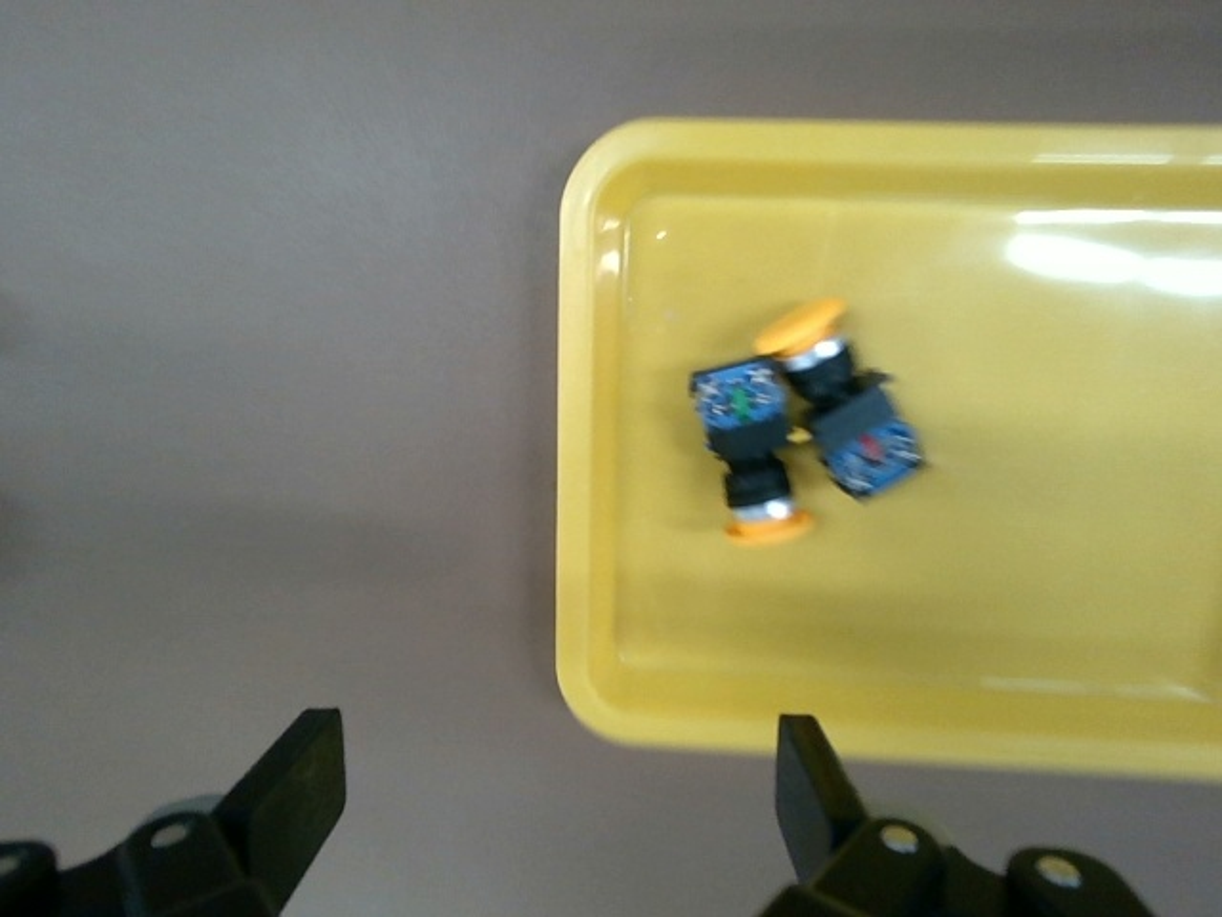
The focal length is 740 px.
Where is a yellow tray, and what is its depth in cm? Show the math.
Pixel: (1016, 610)
Opposite edges: (887, 756), (895, 124)
Size in pixels = √((895 − 887)² + (756 − 124)²) = 632 px
Physical size ≈ 26.9 cm
Depth = focal length × physical size / size in pixels = 740 × 26.9 / 632 = 31.5 cm
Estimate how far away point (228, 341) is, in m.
0.339
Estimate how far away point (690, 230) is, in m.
0.315
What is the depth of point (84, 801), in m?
0.399
